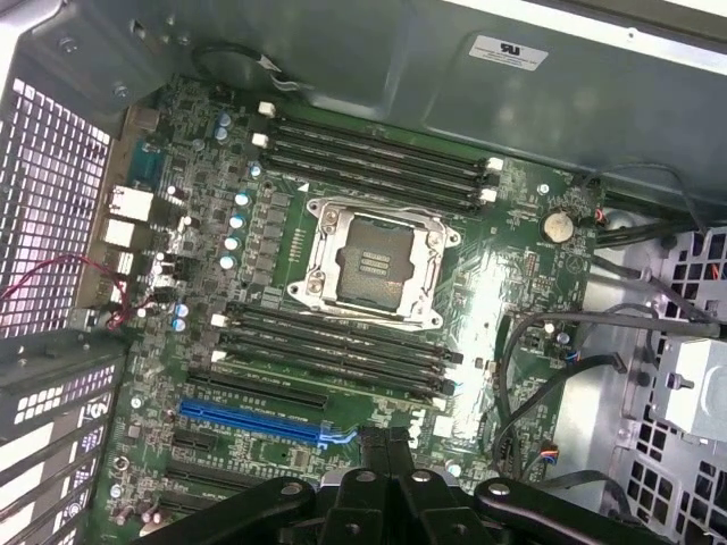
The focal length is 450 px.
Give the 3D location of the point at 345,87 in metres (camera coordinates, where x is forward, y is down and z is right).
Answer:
(0.262, -0.112, -0.010)

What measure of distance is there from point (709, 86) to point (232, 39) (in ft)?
0.710

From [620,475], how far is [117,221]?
373 mm

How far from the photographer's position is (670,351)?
22.6 centimetres

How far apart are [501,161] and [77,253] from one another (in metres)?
0.254

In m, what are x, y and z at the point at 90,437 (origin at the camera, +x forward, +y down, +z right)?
(0.263, 0.095, -0.162)

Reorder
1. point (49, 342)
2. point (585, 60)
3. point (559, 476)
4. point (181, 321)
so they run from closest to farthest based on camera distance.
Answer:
point (585, 60), point (49, 342), point (181, 321), point (559, 476)

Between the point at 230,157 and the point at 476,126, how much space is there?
158mm

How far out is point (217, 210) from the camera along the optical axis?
0.290 m

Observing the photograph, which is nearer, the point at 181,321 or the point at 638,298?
the point at 181,321

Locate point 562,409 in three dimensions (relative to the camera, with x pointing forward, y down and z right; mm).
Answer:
(311, 92, 140)

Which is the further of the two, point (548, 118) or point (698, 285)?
point (698, 285)

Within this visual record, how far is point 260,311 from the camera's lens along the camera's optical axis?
0.286 meters

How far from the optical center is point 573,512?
9.2 centimetres

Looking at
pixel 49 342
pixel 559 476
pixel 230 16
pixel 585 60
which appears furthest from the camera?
pixel 559 476

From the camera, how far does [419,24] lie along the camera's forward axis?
0.180 meters

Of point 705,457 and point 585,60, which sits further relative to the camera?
point 705,457

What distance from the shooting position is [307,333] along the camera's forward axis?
0.945 ft

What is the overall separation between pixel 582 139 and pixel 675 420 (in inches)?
6.16

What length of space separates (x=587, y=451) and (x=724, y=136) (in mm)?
218

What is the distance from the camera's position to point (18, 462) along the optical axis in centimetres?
20.3

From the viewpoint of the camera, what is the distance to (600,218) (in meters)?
0.286

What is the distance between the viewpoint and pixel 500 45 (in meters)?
0.184
